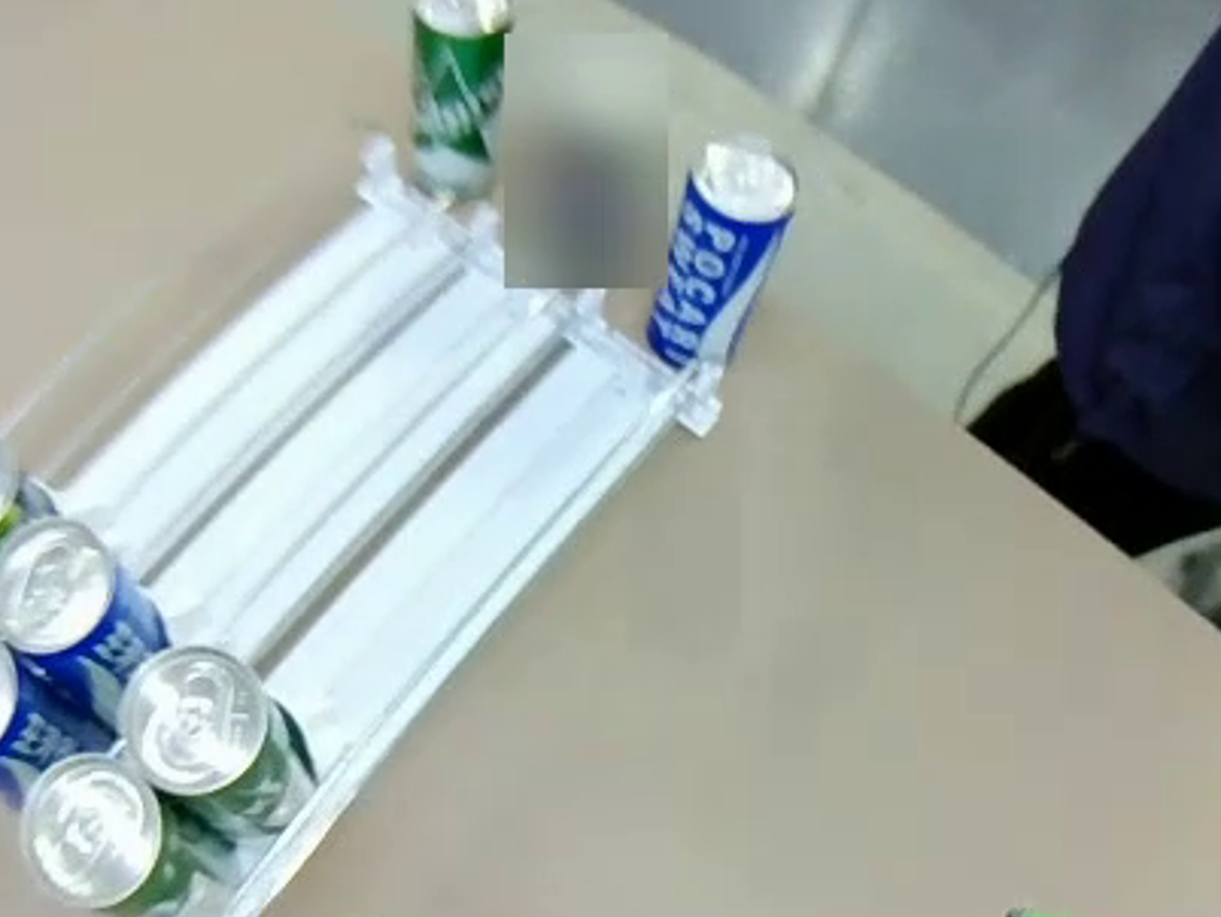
Input: I'm about to grab the can near <739, 201>. How wide is it (millimetres)?
Output: 48 mm.
Input: In this picture, how far from the camera is the can near <739, 201> (millimetres)?
Output: 473 mm.
